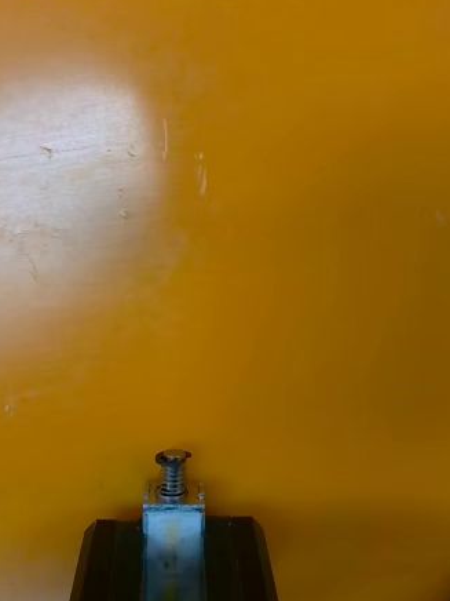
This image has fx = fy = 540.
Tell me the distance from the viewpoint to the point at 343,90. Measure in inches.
3.8 inches.
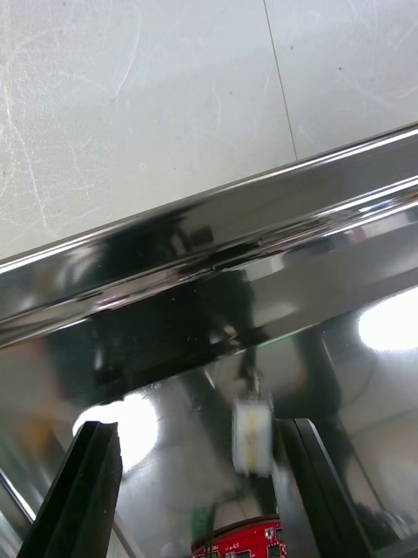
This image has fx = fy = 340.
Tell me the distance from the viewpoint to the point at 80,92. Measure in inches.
3.5 inches.
